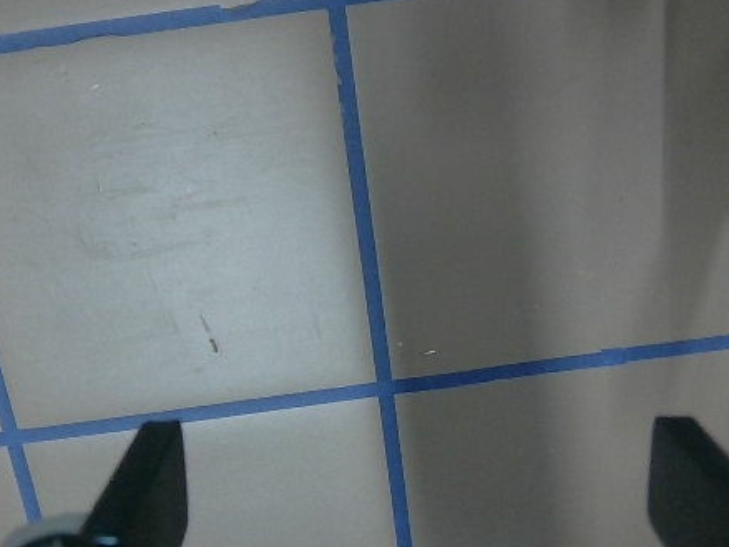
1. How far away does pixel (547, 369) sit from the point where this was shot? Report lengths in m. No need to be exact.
0.49 m from the camera.
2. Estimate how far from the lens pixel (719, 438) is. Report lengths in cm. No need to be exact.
51 cm, roughly.
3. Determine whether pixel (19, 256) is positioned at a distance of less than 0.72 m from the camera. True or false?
True
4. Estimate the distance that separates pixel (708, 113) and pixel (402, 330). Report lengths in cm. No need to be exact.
Roughly 22 cm in a straight line.
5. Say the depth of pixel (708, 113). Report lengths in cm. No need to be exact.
45 cm.
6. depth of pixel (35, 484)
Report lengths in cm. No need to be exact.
About 51 cm from the camera.
